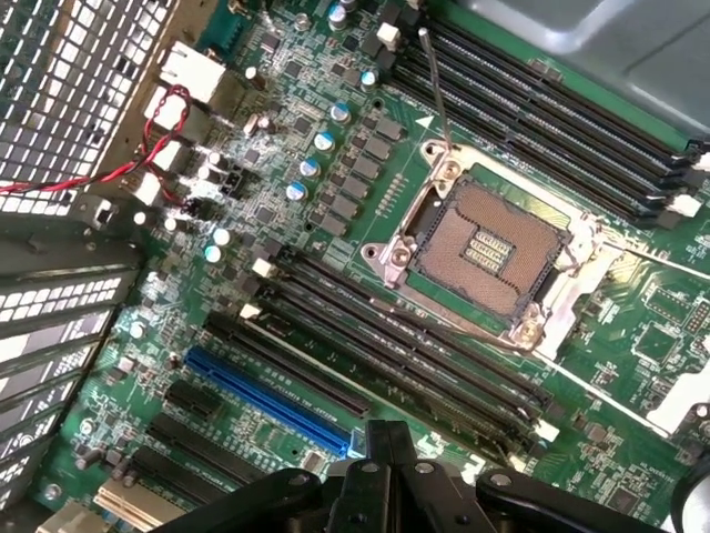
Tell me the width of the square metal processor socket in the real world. The square metal processor socket is roughly 5.7 cm across.
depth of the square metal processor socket Relative to the camera, the square metal processor socket sits at a depth of 20.7 cm.
